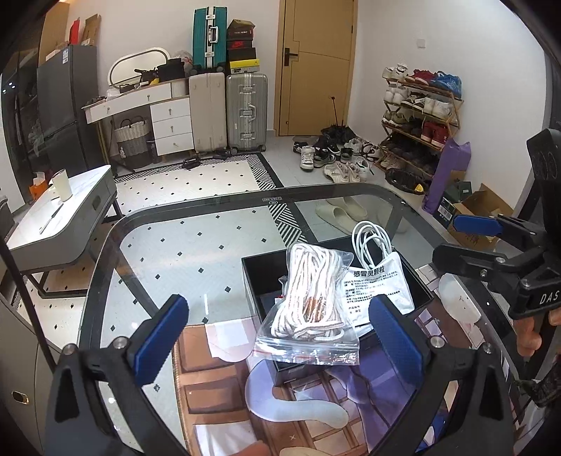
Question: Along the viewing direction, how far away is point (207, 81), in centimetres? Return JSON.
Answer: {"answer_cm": 132.5}

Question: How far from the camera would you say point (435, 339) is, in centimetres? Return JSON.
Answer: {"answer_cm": 6.1}

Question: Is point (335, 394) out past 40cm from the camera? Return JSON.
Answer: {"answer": false}

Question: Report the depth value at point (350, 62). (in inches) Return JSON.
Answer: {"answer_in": 72.7}

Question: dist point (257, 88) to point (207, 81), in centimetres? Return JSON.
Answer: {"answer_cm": 41.8}

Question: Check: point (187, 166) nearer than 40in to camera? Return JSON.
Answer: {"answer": false}

